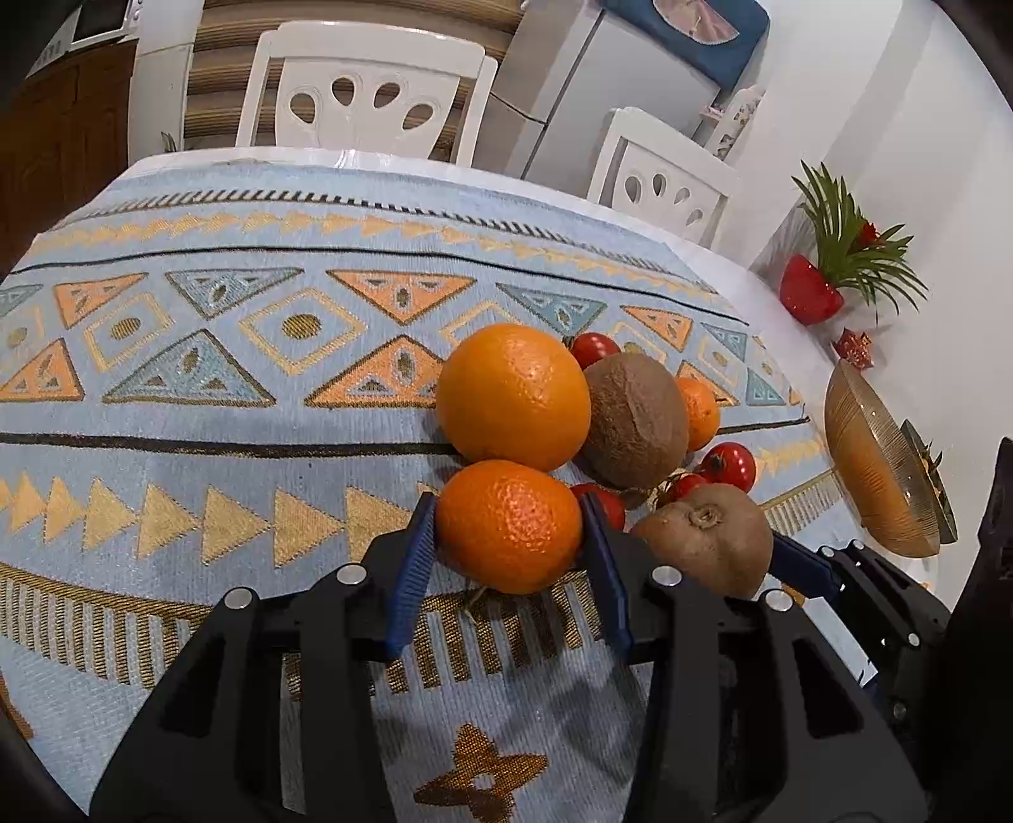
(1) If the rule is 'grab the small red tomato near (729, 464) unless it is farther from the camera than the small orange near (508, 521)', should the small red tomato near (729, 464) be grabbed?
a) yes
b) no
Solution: b
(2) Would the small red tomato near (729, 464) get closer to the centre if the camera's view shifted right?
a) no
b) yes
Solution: b
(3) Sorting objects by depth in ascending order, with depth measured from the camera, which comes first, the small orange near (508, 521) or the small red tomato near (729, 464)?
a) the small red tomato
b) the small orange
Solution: b
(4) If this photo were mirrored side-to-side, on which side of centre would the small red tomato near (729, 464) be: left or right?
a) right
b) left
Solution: b
